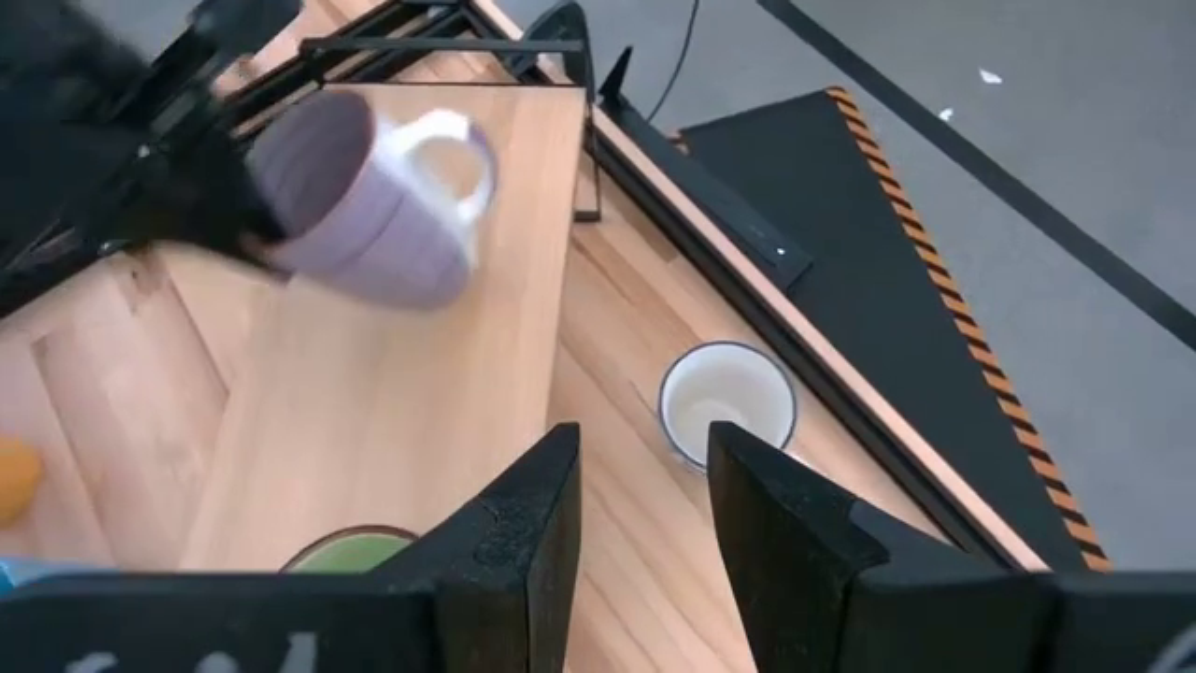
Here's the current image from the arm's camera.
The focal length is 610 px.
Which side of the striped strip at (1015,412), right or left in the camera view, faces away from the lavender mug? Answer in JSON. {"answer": "right"}
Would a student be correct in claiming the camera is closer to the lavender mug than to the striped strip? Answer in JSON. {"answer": "yes"}
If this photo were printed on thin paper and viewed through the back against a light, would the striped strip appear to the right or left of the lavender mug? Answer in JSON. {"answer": "left"}
